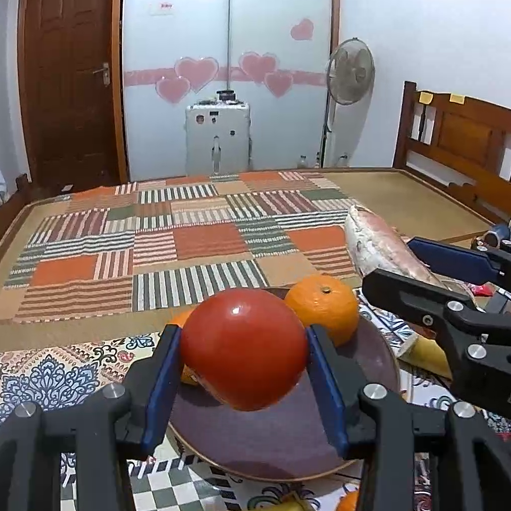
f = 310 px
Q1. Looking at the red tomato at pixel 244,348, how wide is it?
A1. 45 millimetres.

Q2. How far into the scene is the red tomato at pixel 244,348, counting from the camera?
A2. 99 millimetres.

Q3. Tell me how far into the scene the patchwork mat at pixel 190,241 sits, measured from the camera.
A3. 821 millimetres.

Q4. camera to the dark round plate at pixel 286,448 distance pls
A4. 181 millimetres.

